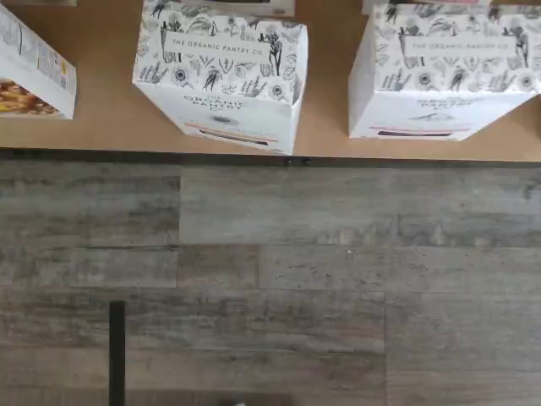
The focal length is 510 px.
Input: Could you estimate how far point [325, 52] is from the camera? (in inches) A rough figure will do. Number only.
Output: 22
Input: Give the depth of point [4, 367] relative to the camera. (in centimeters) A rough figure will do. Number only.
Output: 61
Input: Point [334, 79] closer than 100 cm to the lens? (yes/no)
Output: yes
